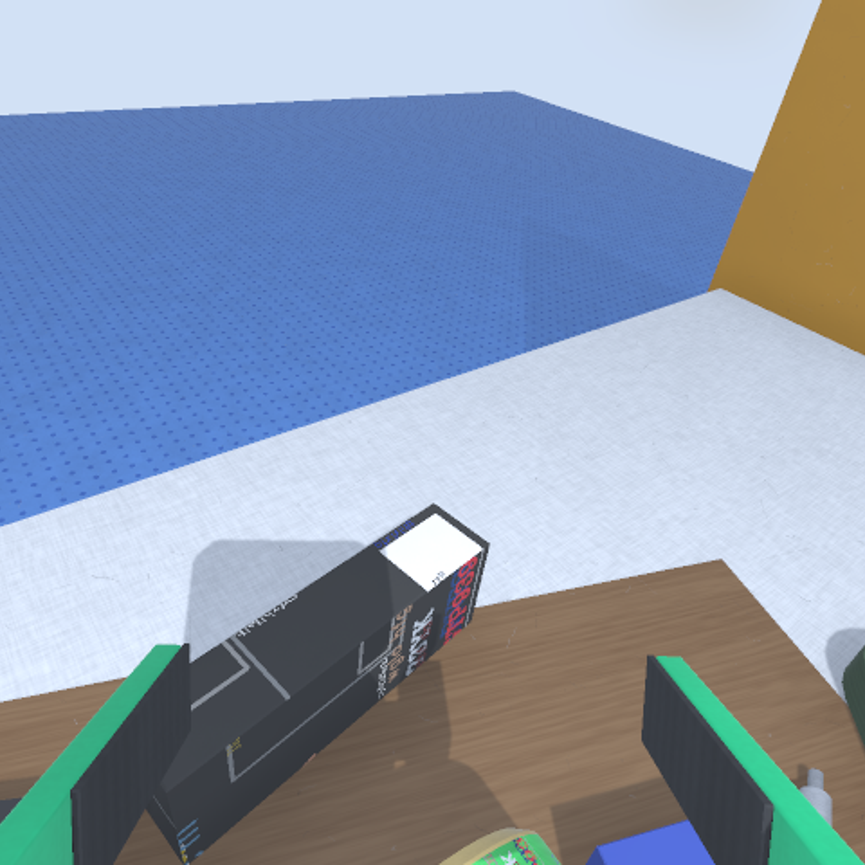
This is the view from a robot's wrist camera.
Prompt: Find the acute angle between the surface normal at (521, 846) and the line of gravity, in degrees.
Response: 38

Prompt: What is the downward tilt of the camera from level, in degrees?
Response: 37

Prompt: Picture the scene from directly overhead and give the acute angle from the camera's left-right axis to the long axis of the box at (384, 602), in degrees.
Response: 47

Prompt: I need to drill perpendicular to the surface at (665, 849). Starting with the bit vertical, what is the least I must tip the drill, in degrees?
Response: 0

